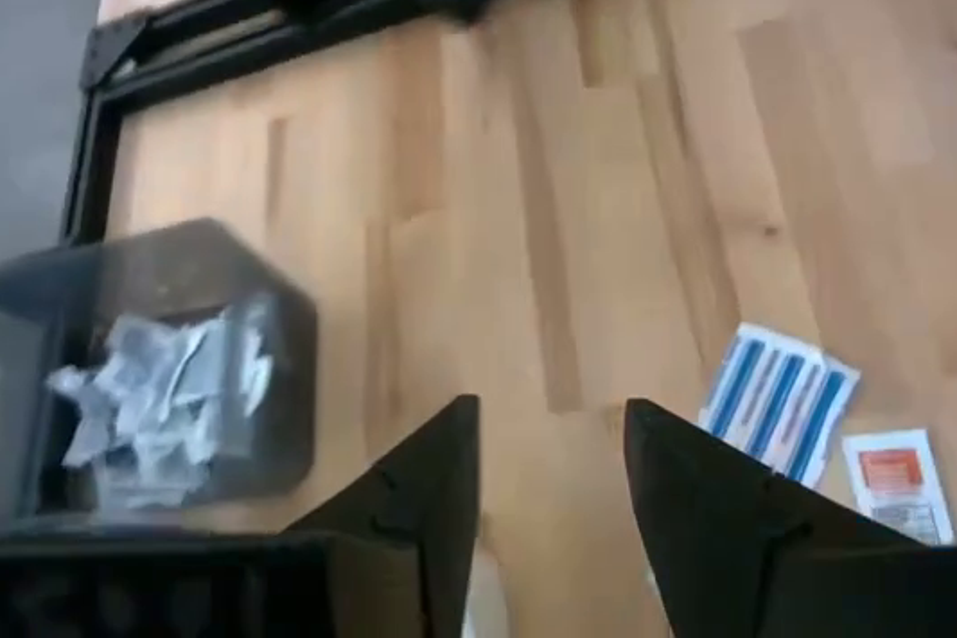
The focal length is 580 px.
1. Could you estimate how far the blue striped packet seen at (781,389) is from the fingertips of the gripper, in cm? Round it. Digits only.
19
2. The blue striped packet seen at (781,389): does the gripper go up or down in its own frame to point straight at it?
down
